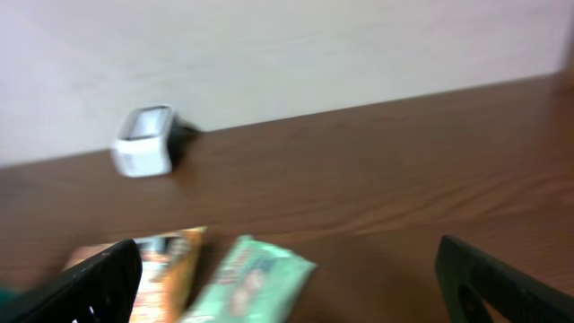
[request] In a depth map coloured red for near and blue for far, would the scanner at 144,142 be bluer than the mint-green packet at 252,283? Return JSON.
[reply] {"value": "yes"}
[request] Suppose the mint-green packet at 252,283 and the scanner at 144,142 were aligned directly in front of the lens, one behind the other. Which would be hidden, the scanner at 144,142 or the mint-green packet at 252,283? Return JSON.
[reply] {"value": "the scanner"}
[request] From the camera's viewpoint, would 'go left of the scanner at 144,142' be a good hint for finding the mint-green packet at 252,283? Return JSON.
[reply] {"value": "no"}
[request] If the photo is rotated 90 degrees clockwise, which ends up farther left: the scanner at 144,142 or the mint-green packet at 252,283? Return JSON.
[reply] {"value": "the mint-green packet"}
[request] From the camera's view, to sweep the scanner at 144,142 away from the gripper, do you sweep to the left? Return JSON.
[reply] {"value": "yes"}
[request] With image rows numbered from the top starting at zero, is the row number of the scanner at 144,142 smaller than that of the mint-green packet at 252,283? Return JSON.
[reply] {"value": "yes"}
